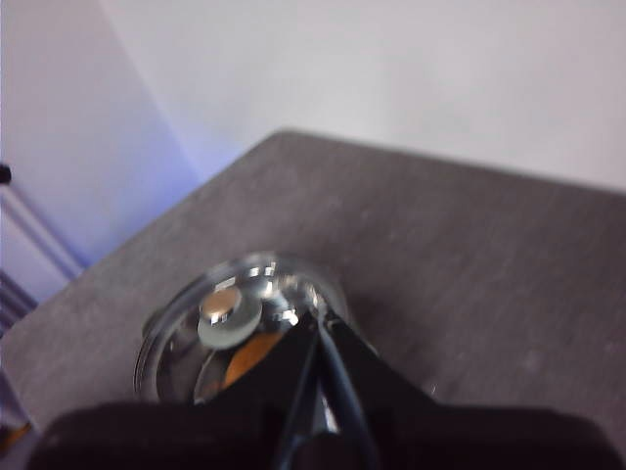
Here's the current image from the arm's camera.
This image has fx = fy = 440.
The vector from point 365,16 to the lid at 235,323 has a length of 58.4 cm.
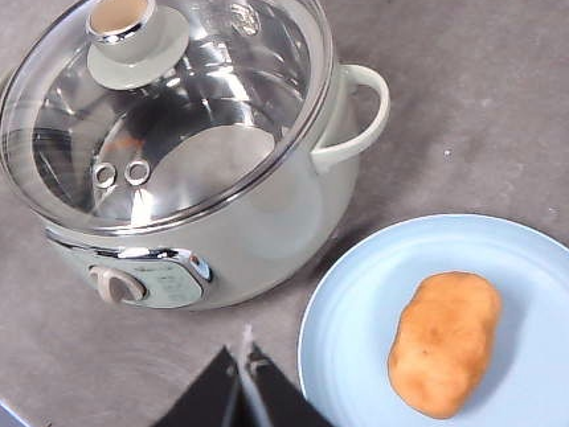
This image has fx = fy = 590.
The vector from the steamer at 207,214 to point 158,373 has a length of 16.3 cm.
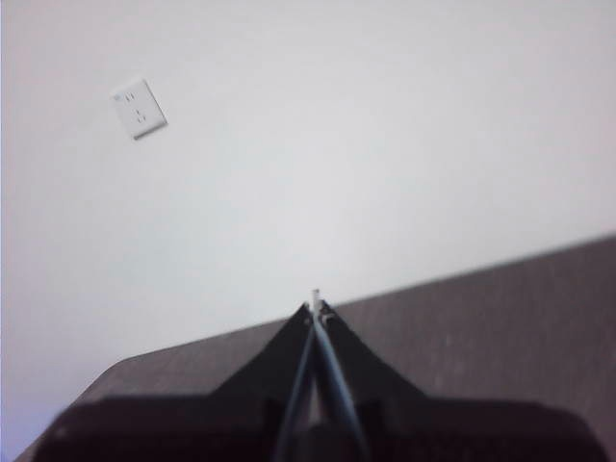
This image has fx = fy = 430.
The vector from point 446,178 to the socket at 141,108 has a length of 58.9 cm.
